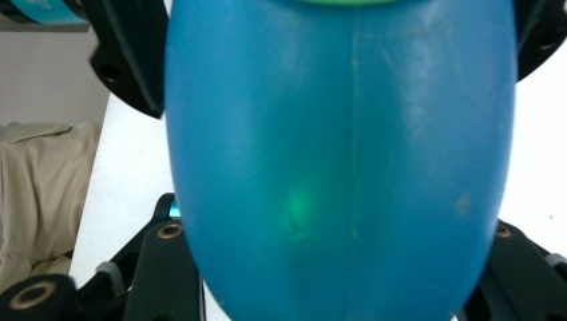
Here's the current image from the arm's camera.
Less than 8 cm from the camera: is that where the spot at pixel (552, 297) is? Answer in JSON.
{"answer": true}

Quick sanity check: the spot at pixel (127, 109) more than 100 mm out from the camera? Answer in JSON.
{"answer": true}

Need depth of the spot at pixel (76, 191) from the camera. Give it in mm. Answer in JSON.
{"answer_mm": 367}

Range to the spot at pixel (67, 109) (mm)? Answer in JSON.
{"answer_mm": 1079}

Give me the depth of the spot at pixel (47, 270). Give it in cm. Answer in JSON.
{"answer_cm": 36}

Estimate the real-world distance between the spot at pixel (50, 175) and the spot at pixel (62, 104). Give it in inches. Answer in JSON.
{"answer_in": 37}

